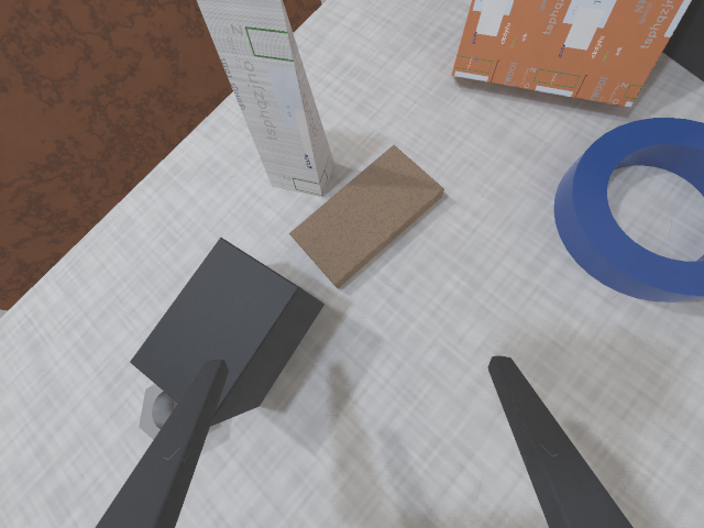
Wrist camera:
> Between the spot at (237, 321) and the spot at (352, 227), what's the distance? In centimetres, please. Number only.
10
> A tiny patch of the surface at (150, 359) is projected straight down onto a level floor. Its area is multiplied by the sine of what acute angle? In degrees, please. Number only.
90
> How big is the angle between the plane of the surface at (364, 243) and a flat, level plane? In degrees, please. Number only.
0
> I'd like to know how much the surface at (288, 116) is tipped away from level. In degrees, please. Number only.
77
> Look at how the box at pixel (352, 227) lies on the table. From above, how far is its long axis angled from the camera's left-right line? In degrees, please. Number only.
41
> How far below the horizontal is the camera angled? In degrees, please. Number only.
73
